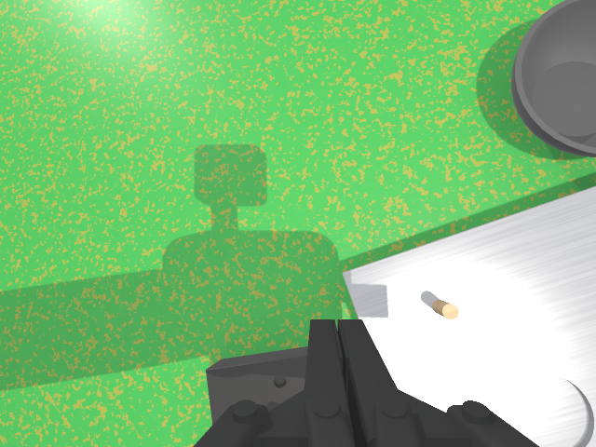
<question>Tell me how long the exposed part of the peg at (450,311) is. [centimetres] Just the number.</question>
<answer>2</answer>
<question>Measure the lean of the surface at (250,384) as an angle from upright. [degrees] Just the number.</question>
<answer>90</answer>
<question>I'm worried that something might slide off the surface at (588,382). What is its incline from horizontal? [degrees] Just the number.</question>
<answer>0</answer>
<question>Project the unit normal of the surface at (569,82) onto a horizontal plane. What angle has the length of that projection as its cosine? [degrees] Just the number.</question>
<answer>90</answer>
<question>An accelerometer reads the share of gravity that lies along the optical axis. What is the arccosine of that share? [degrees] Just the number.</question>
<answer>12</answer>
